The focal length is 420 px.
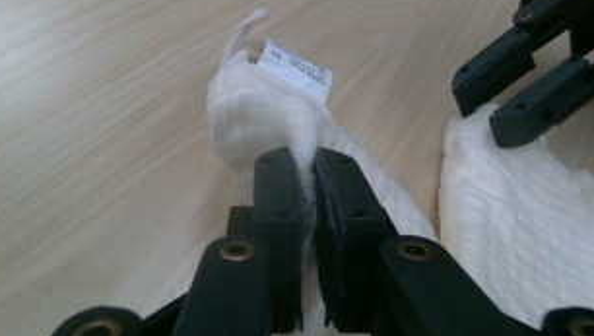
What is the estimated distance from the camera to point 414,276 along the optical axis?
6.6 centimetres

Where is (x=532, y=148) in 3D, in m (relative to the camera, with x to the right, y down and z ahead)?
(0.112, -0.009, 0.210)

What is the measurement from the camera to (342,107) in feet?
0.729

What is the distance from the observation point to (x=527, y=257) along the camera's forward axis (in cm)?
16.4

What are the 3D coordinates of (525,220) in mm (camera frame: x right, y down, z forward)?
(90, 21, 175)

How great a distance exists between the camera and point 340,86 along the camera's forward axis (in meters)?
0.232

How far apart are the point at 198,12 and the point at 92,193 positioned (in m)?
0.134

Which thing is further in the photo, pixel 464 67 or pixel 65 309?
pixel 464 67

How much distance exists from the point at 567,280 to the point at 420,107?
10.7cm

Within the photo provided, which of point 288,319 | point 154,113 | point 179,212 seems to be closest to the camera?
point 288,319

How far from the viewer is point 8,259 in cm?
14.4

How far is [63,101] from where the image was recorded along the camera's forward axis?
0.619 ft

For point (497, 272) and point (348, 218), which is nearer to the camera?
point (348, 218)

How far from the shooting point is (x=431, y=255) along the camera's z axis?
0.234ft

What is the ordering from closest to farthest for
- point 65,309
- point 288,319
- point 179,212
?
point 288,319
point 65,309
point 179,212

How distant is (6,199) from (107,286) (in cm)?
5.6

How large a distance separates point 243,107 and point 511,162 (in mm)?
134

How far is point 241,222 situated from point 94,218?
0.323 ft

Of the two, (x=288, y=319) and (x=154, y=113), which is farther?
(x=154, y=113)

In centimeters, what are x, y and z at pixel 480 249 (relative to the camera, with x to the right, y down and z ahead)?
(6.6, 3.0, 15.9)

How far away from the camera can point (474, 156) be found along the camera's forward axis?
7.75 inches

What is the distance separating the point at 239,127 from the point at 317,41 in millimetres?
130

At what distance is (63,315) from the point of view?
0.138 meters
